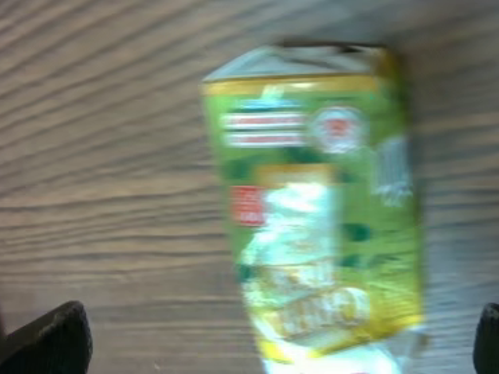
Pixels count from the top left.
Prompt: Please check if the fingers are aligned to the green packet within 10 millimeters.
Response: No.

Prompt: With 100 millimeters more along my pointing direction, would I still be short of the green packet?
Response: No.

